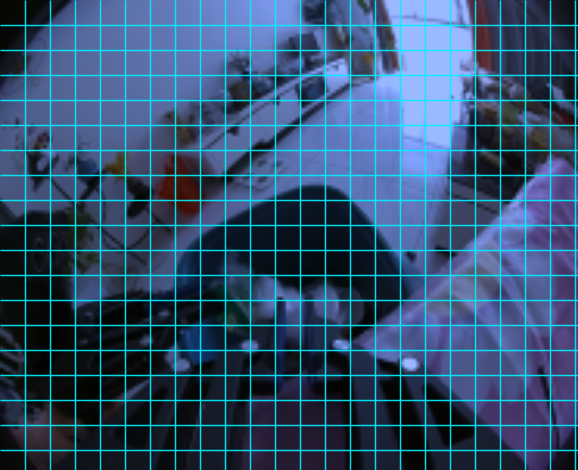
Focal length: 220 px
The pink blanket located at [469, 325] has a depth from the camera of 7 cm.
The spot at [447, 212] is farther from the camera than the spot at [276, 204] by 33 cm.
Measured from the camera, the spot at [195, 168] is 136 cm away.
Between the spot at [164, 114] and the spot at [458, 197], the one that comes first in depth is the spot at [458, 197].
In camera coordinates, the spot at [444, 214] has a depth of 58 cm.
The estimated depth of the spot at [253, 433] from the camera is 8 cm.
